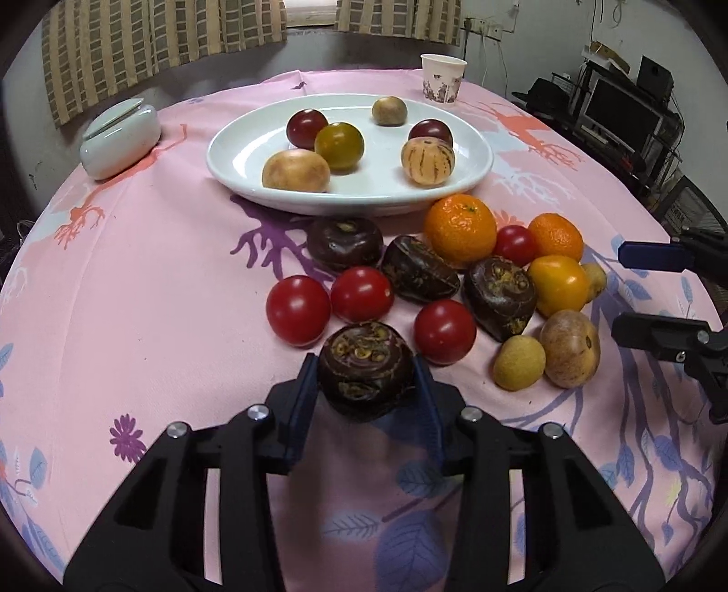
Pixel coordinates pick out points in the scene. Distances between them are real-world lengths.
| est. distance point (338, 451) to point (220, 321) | 9.0 cm |
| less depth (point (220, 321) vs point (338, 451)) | point (338, 451) |
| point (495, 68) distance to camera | 88.1 cm |
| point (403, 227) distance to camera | 18.2 cm |
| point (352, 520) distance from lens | 8.4 cm |
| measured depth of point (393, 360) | 10.8 cm |
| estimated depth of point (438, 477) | 9.6 cm |
